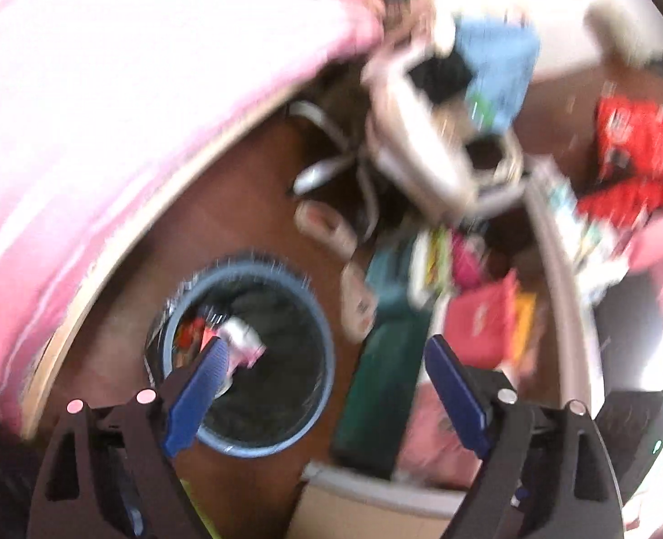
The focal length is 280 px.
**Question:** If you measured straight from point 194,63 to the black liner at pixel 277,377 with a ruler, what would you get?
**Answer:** 19.5 inches

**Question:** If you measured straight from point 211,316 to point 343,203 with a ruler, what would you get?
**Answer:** 29.5 inches

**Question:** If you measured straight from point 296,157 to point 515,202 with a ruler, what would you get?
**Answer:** 31.4 inches

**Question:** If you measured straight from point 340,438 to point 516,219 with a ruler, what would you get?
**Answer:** 38.2 inches

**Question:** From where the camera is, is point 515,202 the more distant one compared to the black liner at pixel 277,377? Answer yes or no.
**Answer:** yes

